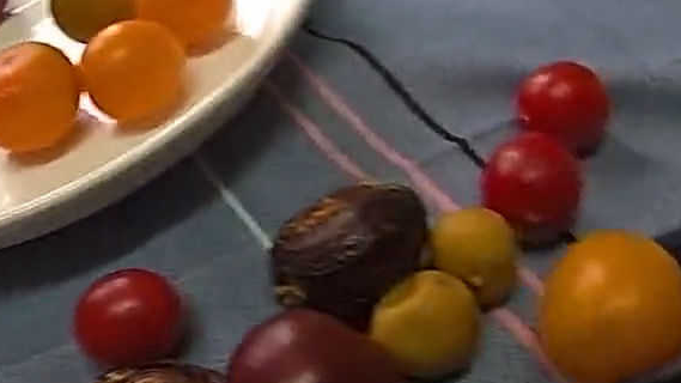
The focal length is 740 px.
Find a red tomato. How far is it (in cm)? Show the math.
Location: (131, 315)
Edges: (73, 326), (183, 307)
Apparent size = sqrt((183 - 73)**2 + (326 - 307)**2) = 112 px
Actual size ~ 3.0 cm
Depth = focal length * actual size / apparent size = 740 * 3.0 / 112 = 19.8 cm
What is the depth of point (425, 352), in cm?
16.9
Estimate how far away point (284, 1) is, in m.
0.268
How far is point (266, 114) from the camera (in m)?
0.261
